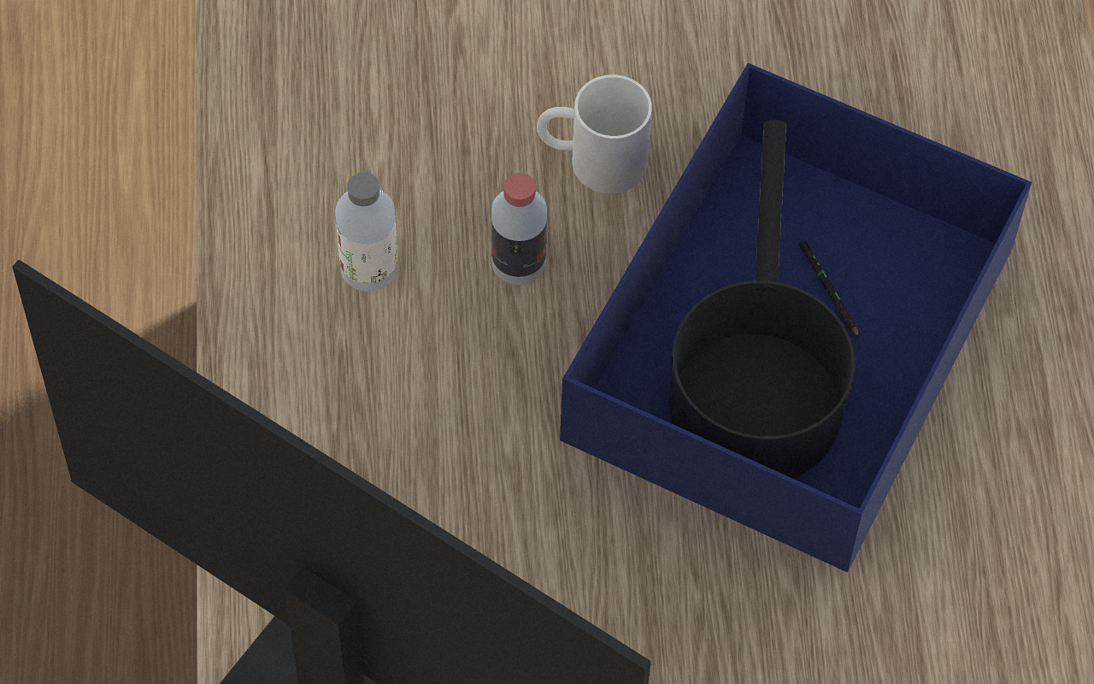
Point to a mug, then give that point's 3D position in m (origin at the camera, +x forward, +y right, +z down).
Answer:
[606, 133], at (2.913, 0.060, -0.210)

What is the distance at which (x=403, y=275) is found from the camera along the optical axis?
111.40 inches

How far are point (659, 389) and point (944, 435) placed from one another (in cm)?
27.5

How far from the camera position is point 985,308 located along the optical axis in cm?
282.1

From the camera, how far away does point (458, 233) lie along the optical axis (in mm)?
2855

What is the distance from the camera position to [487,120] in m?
2.924

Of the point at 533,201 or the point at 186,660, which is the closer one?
the point at 533,201

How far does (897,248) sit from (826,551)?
0.355 m

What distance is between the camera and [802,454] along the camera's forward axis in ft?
8.792

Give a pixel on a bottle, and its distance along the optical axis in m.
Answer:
(367, 234), 2.732 m

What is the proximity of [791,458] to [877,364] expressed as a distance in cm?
16.4

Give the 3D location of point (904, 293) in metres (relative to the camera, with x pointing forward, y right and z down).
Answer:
(2.825, 0.351, -0.047)

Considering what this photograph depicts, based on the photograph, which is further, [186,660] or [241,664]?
[186,660]

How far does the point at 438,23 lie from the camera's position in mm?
2984

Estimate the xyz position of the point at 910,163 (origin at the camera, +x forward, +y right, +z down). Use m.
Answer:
(2.816, 0.355, -0.174)

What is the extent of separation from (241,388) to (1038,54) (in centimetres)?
89.7

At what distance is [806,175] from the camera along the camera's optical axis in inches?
113.88

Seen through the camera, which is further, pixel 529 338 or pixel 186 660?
pixel 186 660

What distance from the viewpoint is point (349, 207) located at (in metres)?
2.723
